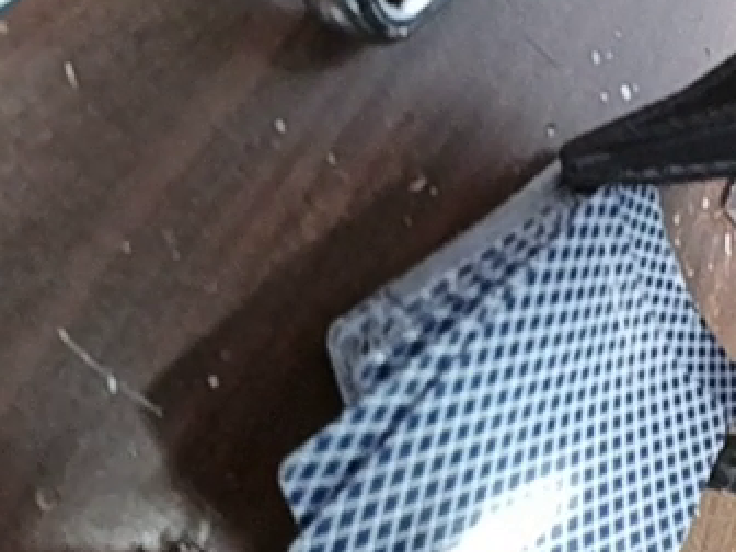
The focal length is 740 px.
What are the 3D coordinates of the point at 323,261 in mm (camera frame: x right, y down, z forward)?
(-7, -2, 115)

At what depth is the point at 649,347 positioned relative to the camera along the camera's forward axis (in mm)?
131

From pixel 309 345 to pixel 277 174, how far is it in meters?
0.027

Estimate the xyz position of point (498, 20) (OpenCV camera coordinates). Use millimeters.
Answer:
(27, -54, 148)

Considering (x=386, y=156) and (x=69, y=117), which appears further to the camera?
(x=386, y=156)

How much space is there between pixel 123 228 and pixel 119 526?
1.56 inches

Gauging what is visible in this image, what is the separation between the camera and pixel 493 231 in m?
0.130

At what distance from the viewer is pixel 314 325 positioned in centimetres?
11.4

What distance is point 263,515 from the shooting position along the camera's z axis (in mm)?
106

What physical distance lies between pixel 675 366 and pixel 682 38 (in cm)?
12.8

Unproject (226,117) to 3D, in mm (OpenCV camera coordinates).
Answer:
(-21, -23, 105)

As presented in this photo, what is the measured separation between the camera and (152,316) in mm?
96

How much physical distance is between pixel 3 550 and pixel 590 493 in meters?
0.089

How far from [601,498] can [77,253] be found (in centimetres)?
9.0

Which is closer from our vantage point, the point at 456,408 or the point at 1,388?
the point at 1,388

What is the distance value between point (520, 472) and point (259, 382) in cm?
4.2

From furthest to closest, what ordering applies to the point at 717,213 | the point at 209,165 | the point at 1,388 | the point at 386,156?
the point at 717,213 → the point at 386,156 → the point at 209,165 → the point at 1,388

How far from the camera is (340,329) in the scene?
113 mm

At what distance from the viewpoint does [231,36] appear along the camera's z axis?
0.347 feet

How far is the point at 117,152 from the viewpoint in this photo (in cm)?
9.3

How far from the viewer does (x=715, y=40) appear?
232 millimetres

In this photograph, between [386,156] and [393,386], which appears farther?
[386,156]

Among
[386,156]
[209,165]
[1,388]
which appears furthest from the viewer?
[386,156]
